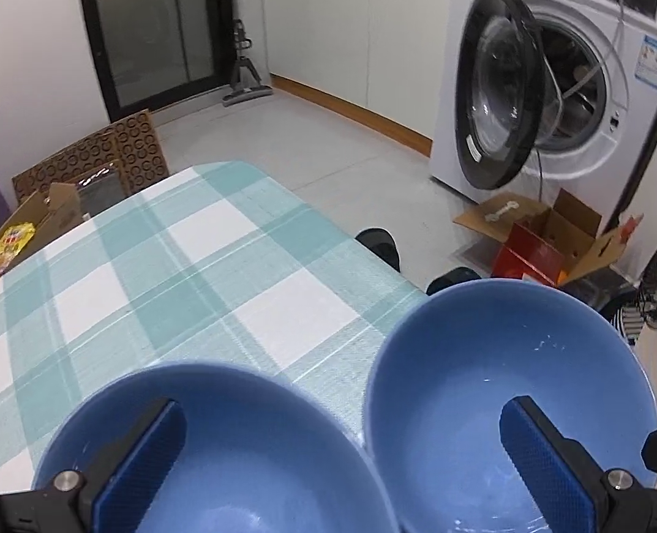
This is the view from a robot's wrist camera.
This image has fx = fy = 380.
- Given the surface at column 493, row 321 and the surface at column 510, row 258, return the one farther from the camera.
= surface at column 510, row 258
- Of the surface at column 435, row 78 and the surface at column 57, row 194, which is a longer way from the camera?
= surface at column 435, row 78
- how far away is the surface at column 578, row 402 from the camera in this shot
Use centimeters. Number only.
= 20.1
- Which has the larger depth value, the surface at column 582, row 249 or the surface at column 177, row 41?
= surface at column 177, row 41
